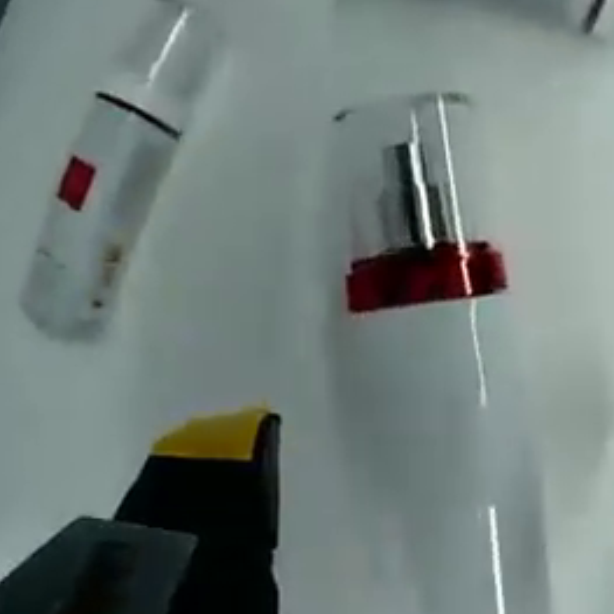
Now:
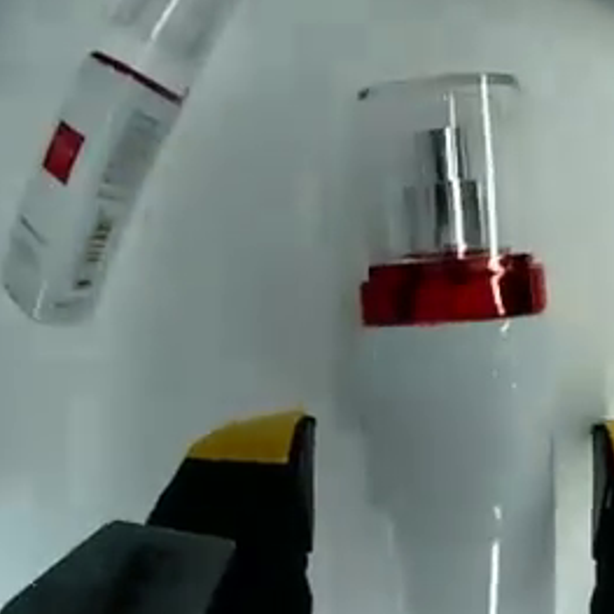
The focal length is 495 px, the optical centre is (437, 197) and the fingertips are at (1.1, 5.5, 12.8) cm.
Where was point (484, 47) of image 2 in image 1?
[443, 73]
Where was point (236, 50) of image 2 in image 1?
[226, 87]
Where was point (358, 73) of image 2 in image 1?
[334, 101]
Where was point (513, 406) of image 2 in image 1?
[486, 381]
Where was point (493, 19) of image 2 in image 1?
[450, 49]
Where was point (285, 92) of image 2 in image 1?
[271, 122]
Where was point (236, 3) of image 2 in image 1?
[225, 47]
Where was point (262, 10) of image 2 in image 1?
[248, 51]
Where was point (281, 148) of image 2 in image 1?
[270, 172]
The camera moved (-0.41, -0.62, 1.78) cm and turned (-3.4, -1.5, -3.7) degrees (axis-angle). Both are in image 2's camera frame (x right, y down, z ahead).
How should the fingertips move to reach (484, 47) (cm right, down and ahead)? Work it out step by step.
Match in image 1: (443, 73)
Lens distortion: small
Without the rotation = (443, 73) rotated by (3.4, 1.5, 3.7) degrees = (465, 42)
Parallax in x = 465 - 484 = -19 px
Pixels from centre = 465 - 437 = 28 px
Depth = (focal length * move right - pixels from centre * move ahead) / parallax = (495 * (-0.41) - 28 * 1.78) / (-19) = (-202.95 - 49.84) / (-19) = -252.79 / (-19) = 13.3 cm
Right of the camera ≈ 1.3 cm
Down from the camera ≈ -4.2 cm
From the fingertips = (right, down, depth) - fingertips = (1.3, -4.2, 13.3) - (1.1, 5.5, 12.8) = (0.2, -9.7, 0.5) cm
Would closing now pinch that exact spot? no
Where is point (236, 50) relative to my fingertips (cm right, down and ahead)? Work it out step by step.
Match in image 1: (226, 87)
Lens distortion: significant, but it mostly cancels in the depth
Without the rotation = (226, 87) rotated by (3.4, 1.5, 3.7) degrees = (246, 44)
Parallax in x = 246 - 236 = 10 px
Pixels from centre = 246 - 437 = -191 px
Depth = (focal length * move right - pixels from centre * move ahead) / parallax = (495 * (-0.41) - (-191) * 1.78) / 10 = (-202.95 - (-339.98)) / 10 = 137.03 / 10 = 13.7 cm
Right of the camera ≈ -6.1 cm
Down from the camera ≈ -4.5 cm
From the fingertips = (right, down, depth) - fingertips = (-6.1, -4.5, 13.7) - (1.1, 5.5, 12.8) = (-7.2, -10.0, 0.9) cm
Would closing now pinch that exact spot? no
